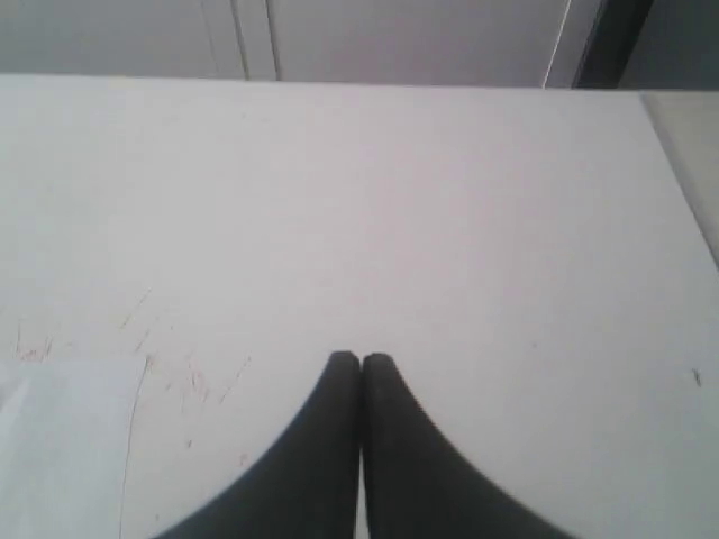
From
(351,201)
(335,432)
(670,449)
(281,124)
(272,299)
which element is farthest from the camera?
(281,124)

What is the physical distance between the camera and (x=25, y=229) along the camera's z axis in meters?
0.488

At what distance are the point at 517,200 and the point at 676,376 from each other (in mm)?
186

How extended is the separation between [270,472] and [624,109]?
58.9cm

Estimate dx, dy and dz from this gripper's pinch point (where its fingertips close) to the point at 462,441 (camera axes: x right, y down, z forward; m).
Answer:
(0.070, 0.098, 0.251)

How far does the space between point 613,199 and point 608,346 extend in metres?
0.148

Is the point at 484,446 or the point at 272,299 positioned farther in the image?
the point at 272,299

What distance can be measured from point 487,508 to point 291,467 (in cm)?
2.6

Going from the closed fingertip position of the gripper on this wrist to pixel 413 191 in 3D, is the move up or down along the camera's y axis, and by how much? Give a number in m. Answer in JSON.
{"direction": "up", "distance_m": 0.082}

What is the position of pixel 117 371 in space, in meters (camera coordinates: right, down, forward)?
(-0.176, 0.091, 0.407)

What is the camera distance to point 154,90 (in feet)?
1.960

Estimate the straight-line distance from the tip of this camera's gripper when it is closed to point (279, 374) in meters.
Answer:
0.294

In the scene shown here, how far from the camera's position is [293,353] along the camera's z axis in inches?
16.23

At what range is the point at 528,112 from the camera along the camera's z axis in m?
0.564

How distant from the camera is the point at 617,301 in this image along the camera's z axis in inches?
17.00

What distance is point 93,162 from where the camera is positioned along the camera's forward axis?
0.535 m

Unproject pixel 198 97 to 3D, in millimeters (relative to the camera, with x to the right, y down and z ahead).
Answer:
(-169, -159, 590)

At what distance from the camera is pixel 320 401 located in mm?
92

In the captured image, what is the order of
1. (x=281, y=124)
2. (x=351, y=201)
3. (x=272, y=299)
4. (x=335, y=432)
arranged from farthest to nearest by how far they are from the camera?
(x=281, y=124) → (x=351, y=201) → (x=272, y=299) → (x=335, y=432)

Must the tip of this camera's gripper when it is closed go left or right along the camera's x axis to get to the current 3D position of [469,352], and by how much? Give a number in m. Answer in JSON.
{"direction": "right", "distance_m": 0.082}

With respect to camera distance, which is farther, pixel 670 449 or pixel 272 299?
pixel 272 299

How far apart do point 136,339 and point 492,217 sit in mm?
308

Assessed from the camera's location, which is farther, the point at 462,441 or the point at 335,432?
the point at 462,441

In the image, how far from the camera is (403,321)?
42.6 cm

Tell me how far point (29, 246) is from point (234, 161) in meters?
0.189

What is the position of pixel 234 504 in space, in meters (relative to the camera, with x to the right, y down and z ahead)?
(-0.015, 0.030, 0.065)

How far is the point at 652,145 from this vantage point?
531 mm
